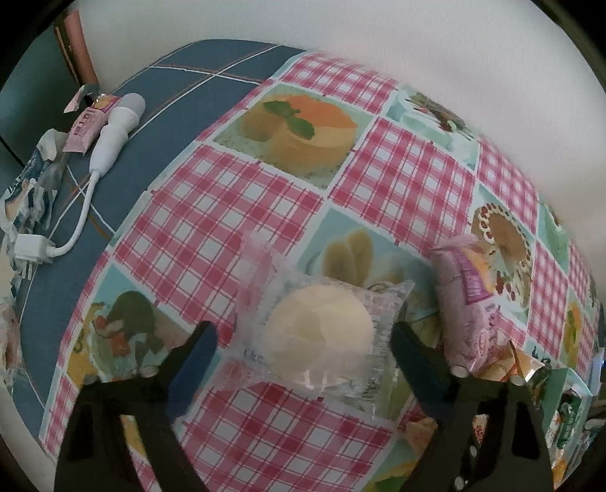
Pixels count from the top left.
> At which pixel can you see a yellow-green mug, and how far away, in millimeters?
No yellow-green mug in view.
